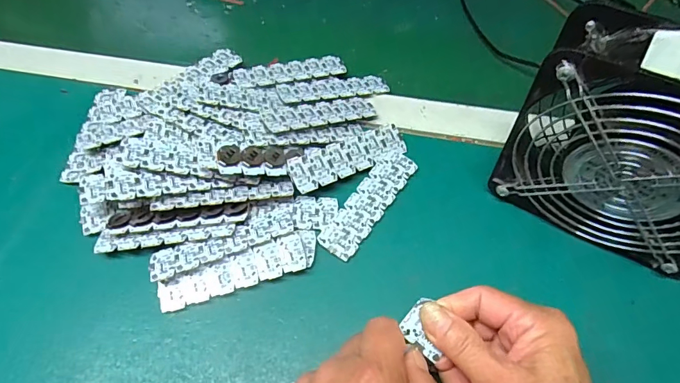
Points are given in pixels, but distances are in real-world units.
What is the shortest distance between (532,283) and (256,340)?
20.1cm

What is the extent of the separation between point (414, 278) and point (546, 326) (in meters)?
0.11

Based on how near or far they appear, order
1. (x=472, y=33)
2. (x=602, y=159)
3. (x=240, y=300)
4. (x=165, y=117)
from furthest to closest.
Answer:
(x=472, y=33) → (x=165, y=117) → (x=240, y=300) → (x=602, y=159)

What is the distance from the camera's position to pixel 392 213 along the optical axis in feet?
1.12

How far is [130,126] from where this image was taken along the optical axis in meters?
0.38

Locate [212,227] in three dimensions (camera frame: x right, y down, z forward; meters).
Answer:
(-0.097, 0.028, 0.326)

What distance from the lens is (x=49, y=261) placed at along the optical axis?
0.34 meters

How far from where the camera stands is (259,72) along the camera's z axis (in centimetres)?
40.9

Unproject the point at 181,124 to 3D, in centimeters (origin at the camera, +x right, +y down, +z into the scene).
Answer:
(-13.1, -5.5, 35.4)

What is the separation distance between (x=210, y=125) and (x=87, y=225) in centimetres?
12.5

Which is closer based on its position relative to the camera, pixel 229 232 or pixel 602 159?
pixel 602 159

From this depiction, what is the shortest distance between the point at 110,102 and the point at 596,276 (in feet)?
1.45

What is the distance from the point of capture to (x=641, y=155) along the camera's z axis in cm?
25.1

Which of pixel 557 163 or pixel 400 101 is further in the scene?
pixel 400 101

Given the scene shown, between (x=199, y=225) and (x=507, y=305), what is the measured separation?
0.22 metres

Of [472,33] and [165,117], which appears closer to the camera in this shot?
[165,117]

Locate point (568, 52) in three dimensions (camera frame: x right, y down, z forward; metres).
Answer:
(0.123, -0.075, 0.231)

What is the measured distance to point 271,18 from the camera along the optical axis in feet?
1.64

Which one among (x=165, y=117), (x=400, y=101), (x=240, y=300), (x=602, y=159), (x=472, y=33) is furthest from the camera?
(x=472, y=33)

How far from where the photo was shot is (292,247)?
1.045 feet

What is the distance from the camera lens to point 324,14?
1.642 ft

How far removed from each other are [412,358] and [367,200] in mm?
145

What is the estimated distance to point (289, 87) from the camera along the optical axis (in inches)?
15.70
